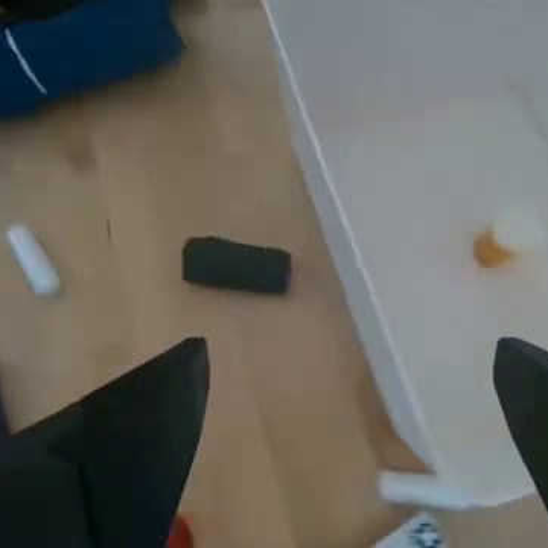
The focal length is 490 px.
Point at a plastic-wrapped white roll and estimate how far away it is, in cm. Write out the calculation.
Position in the image: (26, 250)
Edge pixels: (14, 226), (52, 294)
Span in pixels = √((52 − 14)² + (294 − 226)²) = 78 px
Actual span ≈ 8.0 cm
Distance = focal length × actual span ÷ span in pixels = 490 × 8.0 ÷ 78 = 50.3 cm
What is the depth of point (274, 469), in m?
0.449
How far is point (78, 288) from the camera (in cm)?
49.9
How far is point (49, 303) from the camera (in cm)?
49.5
